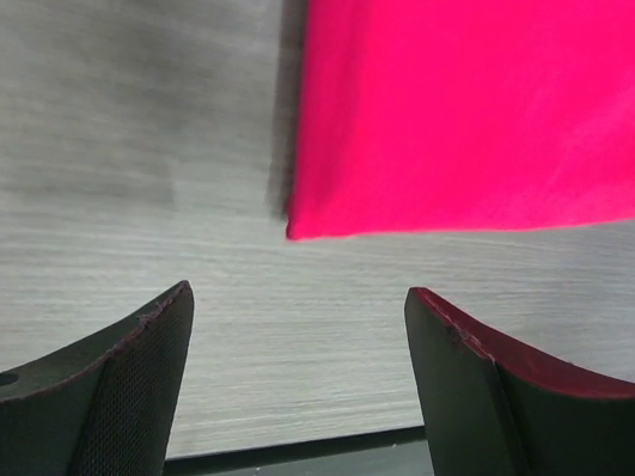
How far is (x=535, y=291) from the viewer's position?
0.294 m

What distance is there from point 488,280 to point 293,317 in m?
0.117

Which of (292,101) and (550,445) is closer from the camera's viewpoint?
(550,445)

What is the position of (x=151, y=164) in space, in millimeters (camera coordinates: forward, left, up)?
(158, 56, 25)

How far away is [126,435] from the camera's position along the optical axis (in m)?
0.090

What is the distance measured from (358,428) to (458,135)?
21.4 centimetres

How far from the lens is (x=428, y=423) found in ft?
0.403

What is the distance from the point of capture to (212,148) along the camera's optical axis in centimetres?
16.3

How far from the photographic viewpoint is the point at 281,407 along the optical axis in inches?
10.51

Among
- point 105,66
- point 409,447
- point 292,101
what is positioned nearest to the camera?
point 105,66

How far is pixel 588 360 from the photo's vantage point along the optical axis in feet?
1.267

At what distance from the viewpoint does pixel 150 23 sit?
5.25 inches

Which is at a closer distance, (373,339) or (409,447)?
(373,339)

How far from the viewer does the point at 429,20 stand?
15.2 cm

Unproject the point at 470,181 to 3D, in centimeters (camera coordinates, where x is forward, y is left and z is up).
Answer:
(19.3, -6.3, 2.3)

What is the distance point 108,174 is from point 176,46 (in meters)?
0.048

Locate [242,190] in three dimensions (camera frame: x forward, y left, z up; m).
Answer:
(0.176, 0.028, 0.018)

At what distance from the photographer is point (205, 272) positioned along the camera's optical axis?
0.193 meters

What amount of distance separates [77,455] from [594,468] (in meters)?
0.072

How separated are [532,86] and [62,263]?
0.187m

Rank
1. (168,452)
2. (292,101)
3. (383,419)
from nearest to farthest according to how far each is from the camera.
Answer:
(292,101) < (168,452) < (383,419)

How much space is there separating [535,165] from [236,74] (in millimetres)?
132
